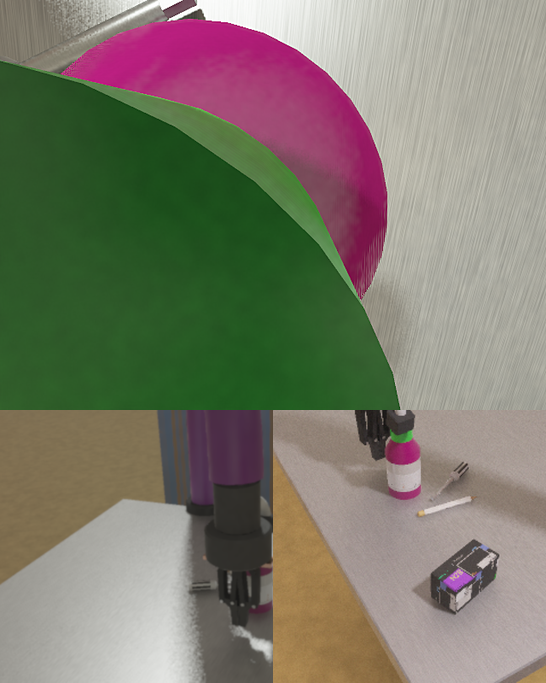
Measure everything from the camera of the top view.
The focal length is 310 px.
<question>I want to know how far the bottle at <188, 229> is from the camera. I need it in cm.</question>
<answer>Approx. 0.9 cm</answer>
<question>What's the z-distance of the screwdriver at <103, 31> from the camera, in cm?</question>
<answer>Approx. 9.2 cm</answer>
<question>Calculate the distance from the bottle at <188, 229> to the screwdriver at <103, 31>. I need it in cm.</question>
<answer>Approx. 10.8 cm</answer>
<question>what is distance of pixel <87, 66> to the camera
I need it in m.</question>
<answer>Approx. 0.031 m</answer>
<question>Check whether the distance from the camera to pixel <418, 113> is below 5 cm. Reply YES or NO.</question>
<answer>NO</answer>
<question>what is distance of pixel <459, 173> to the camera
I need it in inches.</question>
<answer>Approx. 4.4 in</answer>
